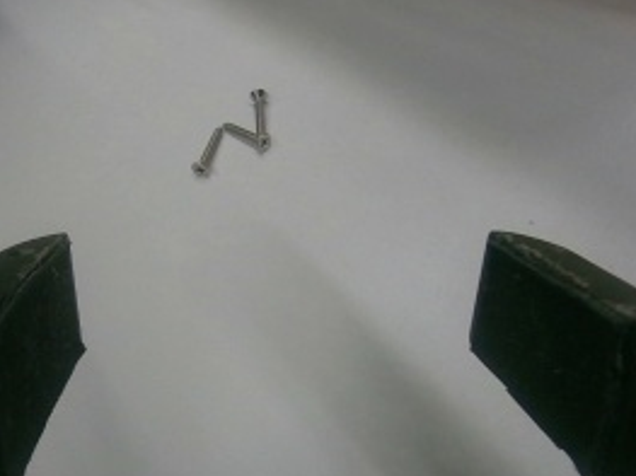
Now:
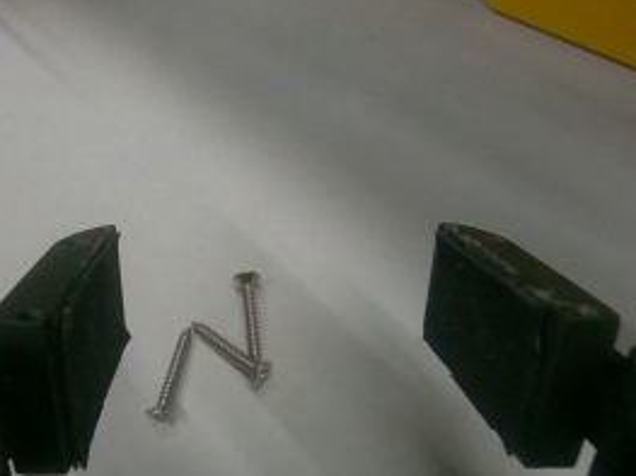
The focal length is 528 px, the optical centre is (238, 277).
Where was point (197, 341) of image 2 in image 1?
[224, 135]
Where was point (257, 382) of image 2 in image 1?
[260, 150]
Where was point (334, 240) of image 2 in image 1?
[316, 73]
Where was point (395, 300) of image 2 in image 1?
[351, 100]
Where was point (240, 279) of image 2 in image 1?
[253, 96]
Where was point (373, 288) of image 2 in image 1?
[338, 95]
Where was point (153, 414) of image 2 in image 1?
[195, 170]
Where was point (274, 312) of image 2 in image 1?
[274, 115]
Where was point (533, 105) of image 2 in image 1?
out of view
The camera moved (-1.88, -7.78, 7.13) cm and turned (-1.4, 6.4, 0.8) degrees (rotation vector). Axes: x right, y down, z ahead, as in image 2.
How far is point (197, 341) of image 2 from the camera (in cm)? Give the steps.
Same point in image 1: (224, 135)
Lens distortion: small
With the camera's turn undone = (224, 135) rotated by (1.4, -6.4, -0.8) degrees = (162, 120)
Disparity in y = 120 - 341 = -221 px
Pixels from centre = 120 - 277 = -157 px
Depth = (focal length * move down - pixels from centre * move ahead) / disparity = (528 * (-7.78) - (-157) * 7.13) / (-221) = (-4107.84 - (-1119.41)) / (-221) = -2988.43 / (-221) = 13.5 cm
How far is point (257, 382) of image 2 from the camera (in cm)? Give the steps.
Same point in image 1: (260, 150)
Lens distortion: small
With the camera's turn undone = (260, 150) rotated by (1.4, -6.4, -0.8) degrees = (199, 136)
Disparity in y = 136 - 382 = -246 px
Pixels from centre = 136 - 277 = -141 px
Depth = (focal length * move down - pixels from centre * move ahead) / disparity = (528 * (-7.78) - (-141) * 7.13) / (-246) = (-4107.84 - (-1005.33)) / (-246) = -3102.51 / (-246) = 12.6 cm
